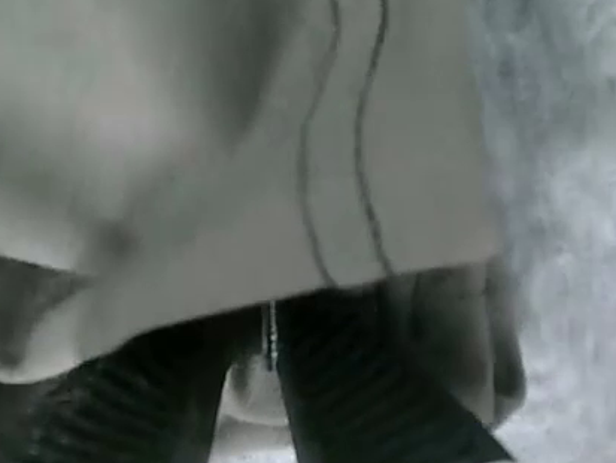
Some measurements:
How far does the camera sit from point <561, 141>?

~109 mm

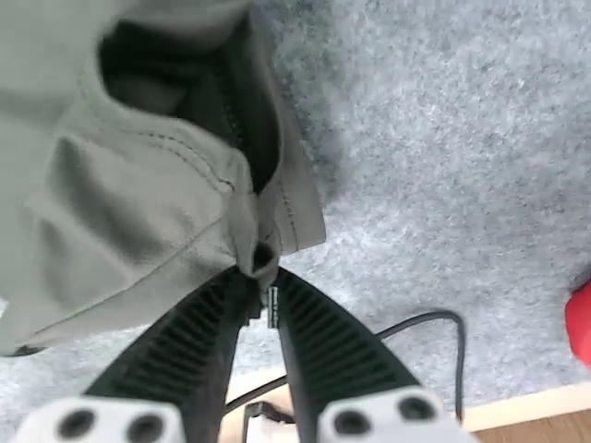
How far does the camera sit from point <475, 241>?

~186 mm

